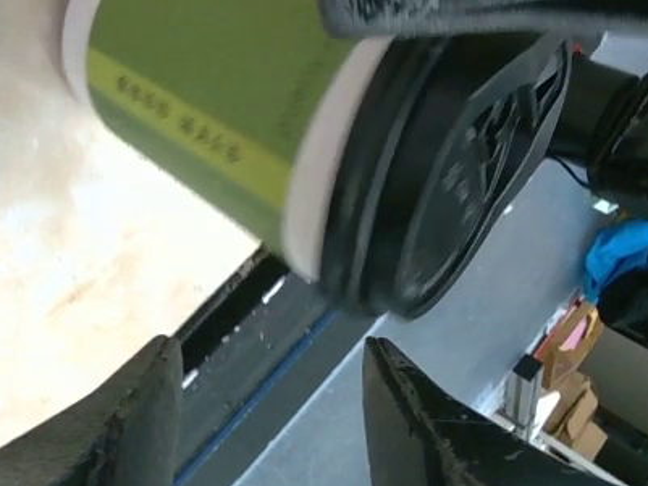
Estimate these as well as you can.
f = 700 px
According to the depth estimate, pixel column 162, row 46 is 17.1 cm from the camera.
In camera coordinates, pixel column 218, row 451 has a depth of 39.2 cm.
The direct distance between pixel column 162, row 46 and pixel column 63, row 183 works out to 8.0 cm.
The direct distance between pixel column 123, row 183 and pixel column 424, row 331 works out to 36.0 cm.
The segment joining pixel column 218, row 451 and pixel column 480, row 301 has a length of 31.6 cm.
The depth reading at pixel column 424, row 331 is 56.3 cm.
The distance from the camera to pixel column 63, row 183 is 22.9 cm.
